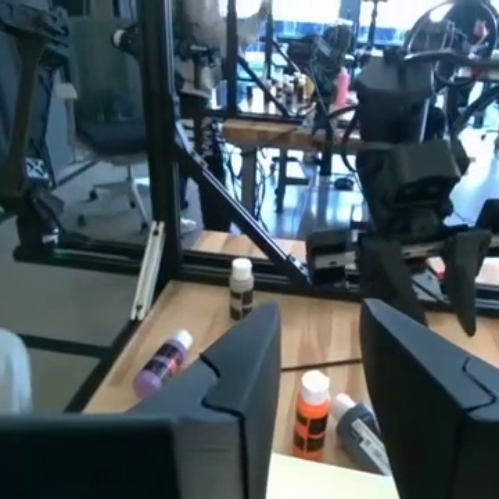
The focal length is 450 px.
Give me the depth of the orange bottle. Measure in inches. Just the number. 17.2
